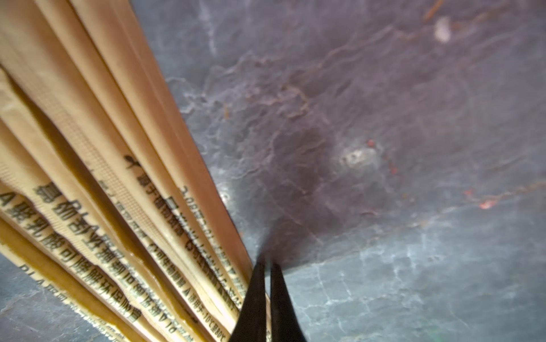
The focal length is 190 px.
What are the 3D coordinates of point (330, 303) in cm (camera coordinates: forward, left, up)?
(10.5, -3.4, -6.9)

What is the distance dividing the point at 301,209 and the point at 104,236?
3.35 inches

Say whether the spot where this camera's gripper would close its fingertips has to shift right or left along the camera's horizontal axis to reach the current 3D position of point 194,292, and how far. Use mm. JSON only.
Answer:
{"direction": "left", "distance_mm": 38}

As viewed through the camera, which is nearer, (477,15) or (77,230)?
(477,15)

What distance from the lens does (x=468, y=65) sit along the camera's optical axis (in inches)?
2.12

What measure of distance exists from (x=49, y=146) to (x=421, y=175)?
5.10 inches

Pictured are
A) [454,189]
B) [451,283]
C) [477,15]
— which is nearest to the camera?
[477,15]

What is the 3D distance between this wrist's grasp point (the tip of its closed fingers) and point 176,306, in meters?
0.055

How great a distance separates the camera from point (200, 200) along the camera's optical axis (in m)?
0.074

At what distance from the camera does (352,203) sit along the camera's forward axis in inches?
2.99

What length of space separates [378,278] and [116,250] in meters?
0.123

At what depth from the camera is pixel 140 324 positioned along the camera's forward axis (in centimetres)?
11.3

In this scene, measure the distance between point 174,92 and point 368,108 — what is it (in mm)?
61

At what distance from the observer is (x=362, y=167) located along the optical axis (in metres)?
0.069

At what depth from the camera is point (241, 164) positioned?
0.233 feet

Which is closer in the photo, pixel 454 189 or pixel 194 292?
pixel 454 189

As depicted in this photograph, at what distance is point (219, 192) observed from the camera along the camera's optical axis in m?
0.077

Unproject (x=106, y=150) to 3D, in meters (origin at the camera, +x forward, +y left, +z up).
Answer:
(0.064, 0.055, 0.005)

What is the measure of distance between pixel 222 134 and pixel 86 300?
0.121m

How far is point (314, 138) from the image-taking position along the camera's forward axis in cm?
6.5

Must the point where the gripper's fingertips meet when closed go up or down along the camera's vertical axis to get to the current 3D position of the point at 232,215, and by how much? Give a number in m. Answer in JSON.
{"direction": "up", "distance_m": 0.032}

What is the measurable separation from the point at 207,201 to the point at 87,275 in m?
0.077

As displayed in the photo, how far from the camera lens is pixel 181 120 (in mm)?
64

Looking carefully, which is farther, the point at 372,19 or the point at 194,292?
the point at 194,292

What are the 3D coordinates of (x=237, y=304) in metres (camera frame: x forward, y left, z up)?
(0.101, 0.017, -0.067)

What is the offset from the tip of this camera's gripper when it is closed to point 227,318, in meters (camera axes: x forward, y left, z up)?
(0.009, 0.023, -0.026)

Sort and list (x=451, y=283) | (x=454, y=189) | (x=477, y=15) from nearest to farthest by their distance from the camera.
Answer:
(x=477, y=15)
(x=454, y=189)
(x=451, y=283)
